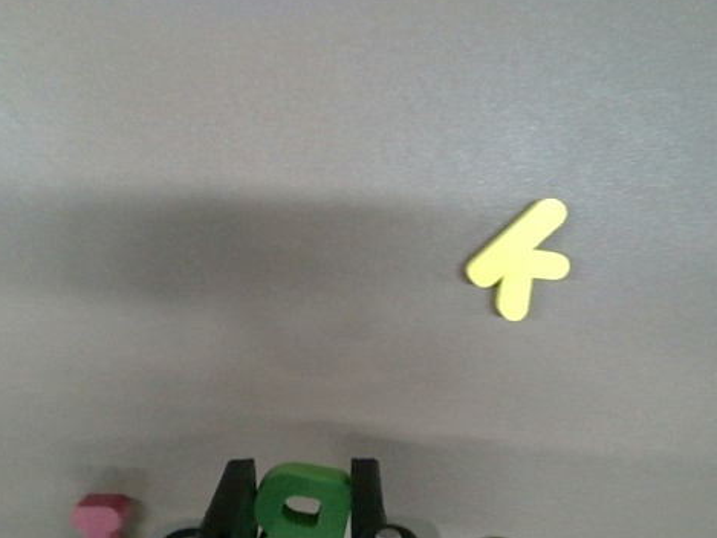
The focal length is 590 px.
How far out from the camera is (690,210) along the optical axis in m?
0.175

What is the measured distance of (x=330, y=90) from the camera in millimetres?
175

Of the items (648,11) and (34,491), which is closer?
(648,11)

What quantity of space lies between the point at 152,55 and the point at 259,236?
0.063 metres

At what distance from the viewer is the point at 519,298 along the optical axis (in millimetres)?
173

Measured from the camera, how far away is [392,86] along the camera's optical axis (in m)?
0.175

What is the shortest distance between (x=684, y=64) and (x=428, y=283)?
0.095 m

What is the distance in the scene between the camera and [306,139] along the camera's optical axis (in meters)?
0.177

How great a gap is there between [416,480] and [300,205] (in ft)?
0.309

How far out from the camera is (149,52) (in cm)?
17.6

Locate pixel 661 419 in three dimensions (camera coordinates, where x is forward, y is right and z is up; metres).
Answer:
(0.182, 0.092, -0.046)

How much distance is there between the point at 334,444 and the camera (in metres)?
0.188

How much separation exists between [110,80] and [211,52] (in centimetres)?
3.2

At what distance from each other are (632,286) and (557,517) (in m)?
0.076

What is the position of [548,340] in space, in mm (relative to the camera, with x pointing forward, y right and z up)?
(181, 57, -22)

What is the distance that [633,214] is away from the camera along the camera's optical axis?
0.176 meters

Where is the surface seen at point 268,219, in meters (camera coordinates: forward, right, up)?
(0.180, -0.028, 0.015)

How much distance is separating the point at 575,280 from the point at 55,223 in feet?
0.530

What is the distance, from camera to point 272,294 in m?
0.183
